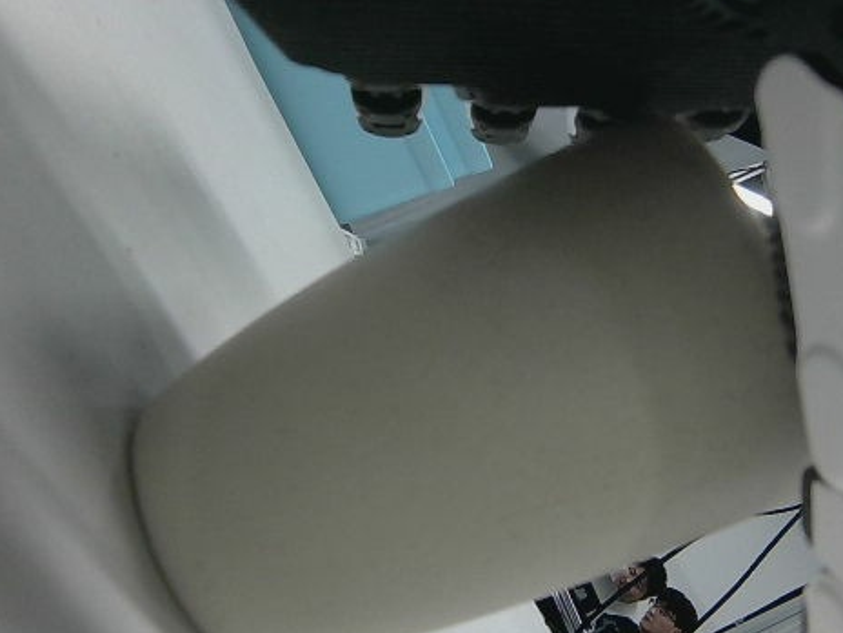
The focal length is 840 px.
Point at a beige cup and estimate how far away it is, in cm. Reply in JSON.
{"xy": [538, 393], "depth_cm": 11.8}
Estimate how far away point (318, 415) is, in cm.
12.5
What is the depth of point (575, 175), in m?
0.129
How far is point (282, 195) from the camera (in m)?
0.414
